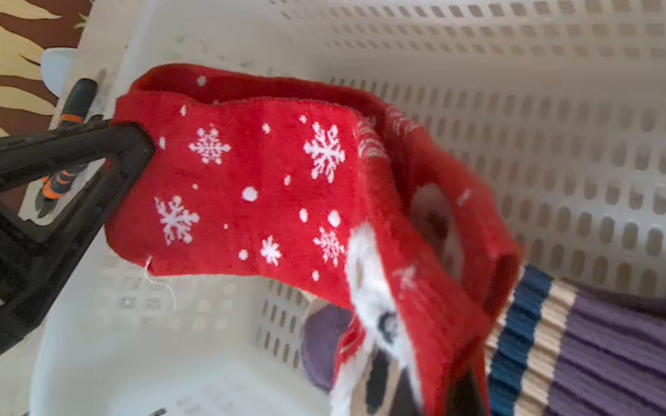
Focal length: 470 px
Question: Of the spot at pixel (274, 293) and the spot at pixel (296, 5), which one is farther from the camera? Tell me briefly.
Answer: The more distant is the spot at pixel (274, 293).

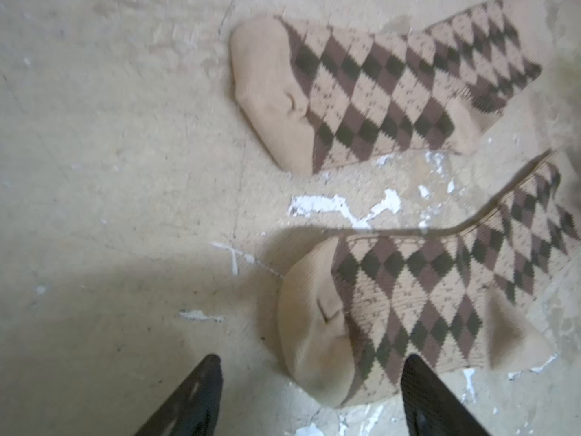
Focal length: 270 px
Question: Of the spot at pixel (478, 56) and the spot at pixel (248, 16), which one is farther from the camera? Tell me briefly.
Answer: The more distant is the spot at pixel (478, 56).

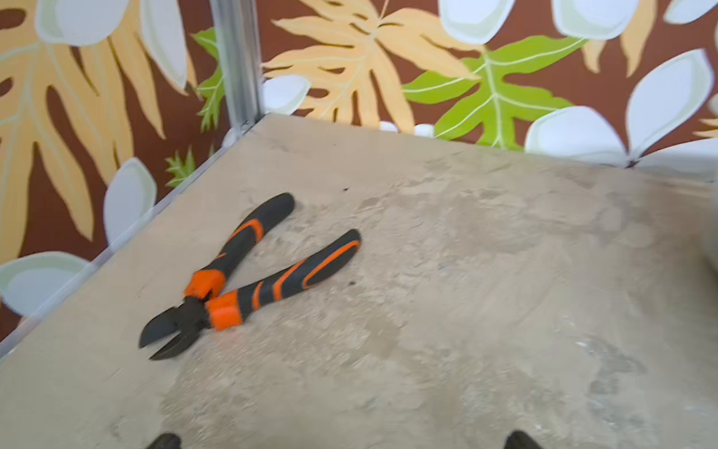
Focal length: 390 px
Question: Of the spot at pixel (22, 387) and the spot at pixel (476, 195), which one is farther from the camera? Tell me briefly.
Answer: The more distant is the spot at pixel (476, 195).

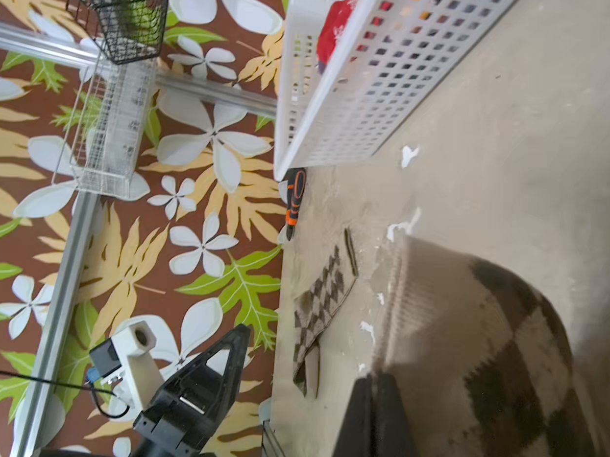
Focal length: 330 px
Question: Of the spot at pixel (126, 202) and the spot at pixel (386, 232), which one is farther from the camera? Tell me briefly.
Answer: The more distant is the spot at pixel (126, 202).

